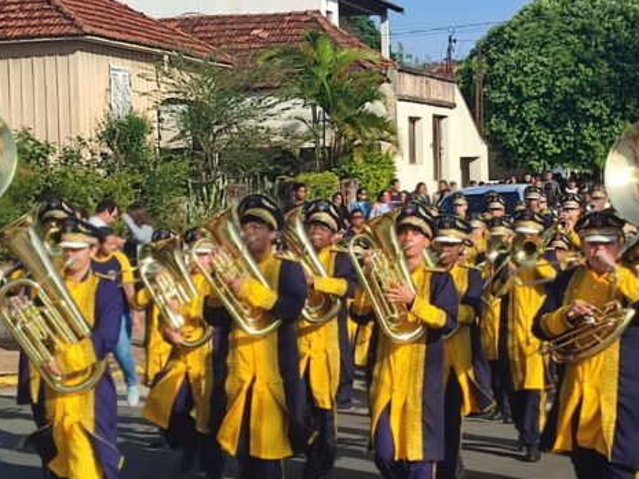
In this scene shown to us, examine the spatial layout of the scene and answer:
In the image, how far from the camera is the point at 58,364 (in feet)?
22.9

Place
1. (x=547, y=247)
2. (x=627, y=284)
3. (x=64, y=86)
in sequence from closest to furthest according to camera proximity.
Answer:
(x=627, y=284), (x=547, y=247), (x=64, y=86)

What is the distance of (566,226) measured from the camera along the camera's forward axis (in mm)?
12146

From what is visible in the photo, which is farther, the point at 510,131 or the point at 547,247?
the point at 510,131

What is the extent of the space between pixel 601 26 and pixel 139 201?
2754 centimetres

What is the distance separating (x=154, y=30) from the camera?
2581 cm

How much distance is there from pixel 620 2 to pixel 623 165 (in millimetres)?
38433

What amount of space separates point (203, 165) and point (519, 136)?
2210cm

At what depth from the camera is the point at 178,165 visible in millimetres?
20448

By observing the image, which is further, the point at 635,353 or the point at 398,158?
the point at 398,158

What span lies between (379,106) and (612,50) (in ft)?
48.6

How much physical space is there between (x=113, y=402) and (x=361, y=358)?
4.76 meters

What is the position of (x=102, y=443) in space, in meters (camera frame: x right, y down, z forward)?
(-1.11, 1.05, 7.02)

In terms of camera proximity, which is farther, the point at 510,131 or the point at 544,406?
the point at 510,131

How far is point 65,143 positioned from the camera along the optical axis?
22.2 m

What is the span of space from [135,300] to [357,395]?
3771mm

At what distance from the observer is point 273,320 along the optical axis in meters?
7.23

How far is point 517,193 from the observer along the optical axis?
24.6 metres

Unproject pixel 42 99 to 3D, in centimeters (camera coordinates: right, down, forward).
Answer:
(-450, -227, 2231)

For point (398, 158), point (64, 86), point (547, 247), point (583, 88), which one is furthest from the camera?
point (583, 88)

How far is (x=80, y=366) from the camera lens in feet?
22.9

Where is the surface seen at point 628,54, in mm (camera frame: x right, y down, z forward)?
(9631, -5767, 42962)

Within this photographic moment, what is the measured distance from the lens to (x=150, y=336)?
32.8 ft
